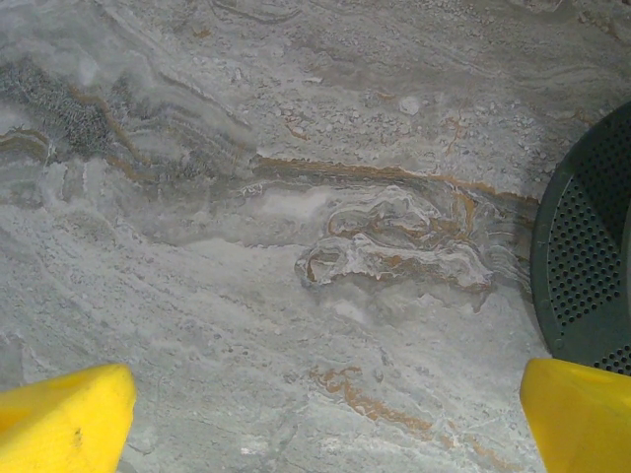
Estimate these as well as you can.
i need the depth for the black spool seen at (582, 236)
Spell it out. twenty centimetres
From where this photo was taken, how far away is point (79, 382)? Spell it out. eight centimetres
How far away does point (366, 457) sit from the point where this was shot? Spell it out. twenty-one centimetres
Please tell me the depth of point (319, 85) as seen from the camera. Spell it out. twenty-one centimetres
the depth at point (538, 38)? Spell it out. twenty-one centimetres
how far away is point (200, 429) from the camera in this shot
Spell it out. twenty-one centimetres
